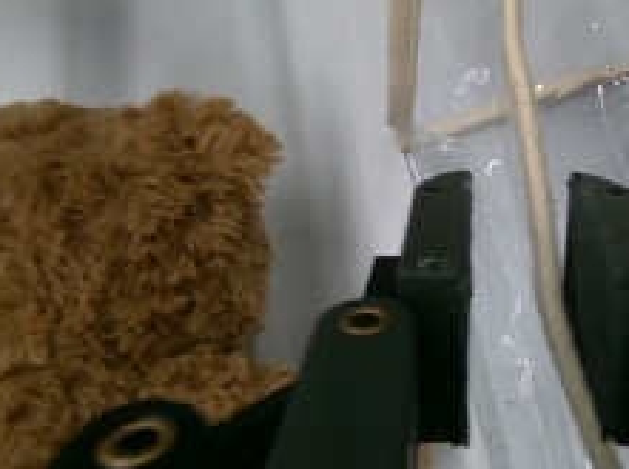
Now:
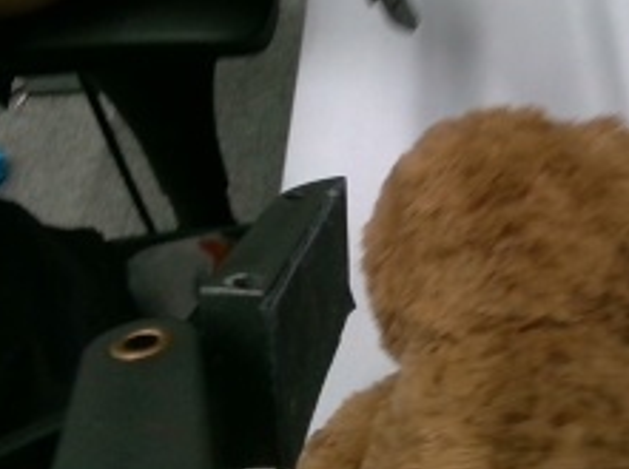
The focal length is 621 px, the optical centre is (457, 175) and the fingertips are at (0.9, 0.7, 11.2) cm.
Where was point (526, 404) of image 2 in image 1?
out of view
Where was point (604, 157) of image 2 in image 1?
[125, 152]
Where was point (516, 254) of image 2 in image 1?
out of view
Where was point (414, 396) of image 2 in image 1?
out of view
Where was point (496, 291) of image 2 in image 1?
out of view
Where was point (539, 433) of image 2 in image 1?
out of view
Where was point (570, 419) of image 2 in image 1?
out of view
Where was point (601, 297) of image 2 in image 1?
[94, 325]
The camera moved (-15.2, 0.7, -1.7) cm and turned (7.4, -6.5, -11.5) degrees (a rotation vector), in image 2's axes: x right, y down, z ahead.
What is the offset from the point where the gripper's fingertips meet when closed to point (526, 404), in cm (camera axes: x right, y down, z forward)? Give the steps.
In image 1: out of view, so can't triangulate
Depth by eye ≈ 19.3 cm
Right of the camera = (x - centre x) * depth / focal length = (526 - 457) * 19.3 / 621 = 2.1 cm
Down from the camera = (y - centre y) * depth / focal length = (404 - 175) * 19.3 / 621 = 7.1 cm
From the fingertips = (right, down, depth) - fingertips = (2.1, 7.1, 19.3) - (0.9, 0.7, 11.2) = (1.2, 6.4, 8.1) cm
If I closed now, would that point be between the fingertips? no
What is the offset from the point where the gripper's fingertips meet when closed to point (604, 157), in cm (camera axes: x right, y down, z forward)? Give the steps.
In image 1: (125, 152)
Lens distortion: small
With the camera's turn undone = (125, 152) rotated by (-7.4, 6.5, 11.5) degrees = (214, 175)
Disparity in x = 214 - 604 = -390 px
Pixels from centre = 214 - 457 = -243 px
Depth = (focal length * move right - pixels from centre * move ahead) / disparity = (621 * (-15.2) - (-243) * (-1.7)) / (-390) = (-9439.2 - 413.1) / (-390) = -9852.3 / (-390) = 25.3 cm
Right of the camera = (x - centre x) * depth / focal length = (604 - 457) * 25.3 / 621 = 6.0 cm
Down from the camera = (y - centre y) * depth / focal length = (157 - 175) * 25.3 / 621 = -0.7 cm
From the fingertips = (right, down, depth) - fingertips = (6.0, -0.7, 25.3) - (0.9, 0.7, 11.2) = (5.1, -1.4, 14.1) cm
If I closed now, would that point be between the fingertips? no
